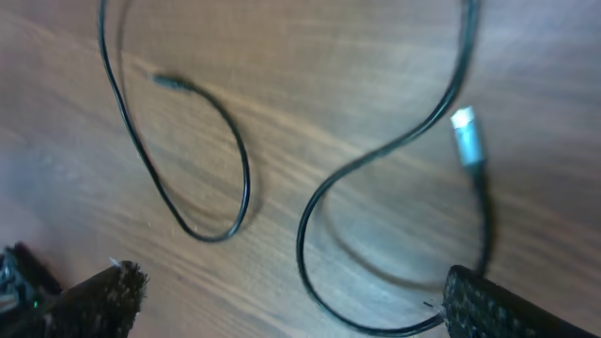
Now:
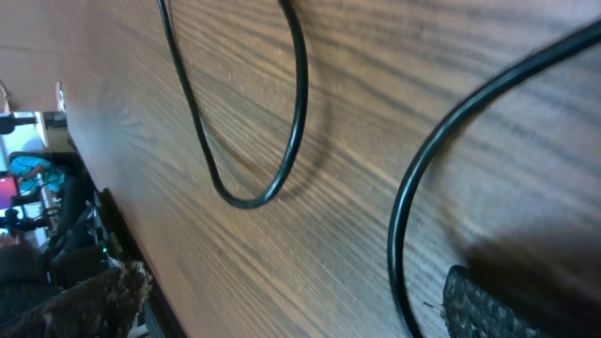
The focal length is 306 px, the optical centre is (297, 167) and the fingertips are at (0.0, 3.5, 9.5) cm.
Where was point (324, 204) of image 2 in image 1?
[263, 233]
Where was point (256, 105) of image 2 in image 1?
[210, 174]
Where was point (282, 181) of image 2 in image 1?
[240, 221]
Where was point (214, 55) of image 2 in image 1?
[172, 138]
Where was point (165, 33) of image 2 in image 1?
[121, 114]
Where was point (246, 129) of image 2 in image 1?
[202, 189]
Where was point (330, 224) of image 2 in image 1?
[268, 245]
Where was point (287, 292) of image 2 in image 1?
[241, 293]
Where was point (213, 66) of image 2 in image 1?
[171, 145]
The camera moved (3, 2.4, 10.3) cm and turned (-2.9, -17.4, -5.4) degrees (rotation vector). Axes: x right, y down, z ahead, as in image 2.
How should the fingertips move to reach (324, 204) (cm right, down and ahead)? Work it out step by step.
In image 1: (263, 233)
Lens distortion: small
With the camera's turn undone = (263, 233) rotated by (2.9, 17.4, 5.4) degrees = (351, 218)
Shift in x = 351 − 324 = 27 px
Pixels from centre = 351 − 297 = 54 px
Depth = (focal length × move right − pixels from centre × move ahead) / shift = (306 × 3 − 54 × 10.3) / 27 = (918 − 556.2) / 27 = 361.8 / 27 = 13.4 cm
Right of the camera = (x − centre x) × depth / focal length = (324 − 297) × 13.4 / 306 = 1.2 cm
Down from the camera = (y − centre y) × depth / focal length = (204 − 167) × 13.4 / 306 = 1.6 cm
Offset = (right, down, depth) − fingertips = (1.2, 1.6, 13.4) − (0.0, 3.5, 9.5) = (1.2, -1.9, 3.9) cm
Between the fingers? no
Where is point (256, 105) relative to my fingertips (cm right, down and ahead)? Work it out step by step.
In image 1: (210, 174)
Lens distortion: small
With the camera's turn undone = (210, 174) rotated by (2.9, 17.4, 5.4) degrees = (305, 155)
Shift in y = 155 − 105 = 50 px
Pixels from centre = 155 − 167 = -12 px
Depth = (focal length × move down − pixels from centre × move ahead) / shift = (306 × 2.4 − (-12) × 10.3) / 50 = (734.4 − (-123.6)) / 50 = 858 / 50 = 17.2 cm
Right of the camera = (x − centre x) × depth / focal length = (256 − 297) × 17.2 / 306 = -2.3 cm
Down from the camera = (y − centre y) × depth / focal length = (105 − 167) × 17.2 / 306 = -3.5 cm
Offset = (right, down, depth) − fingertips = (-2.3, -3.5, 17.2) − (0.0, 3.5, 9.5) = (-2.3, -7.0, 7.7) cm
Between the fingers? no
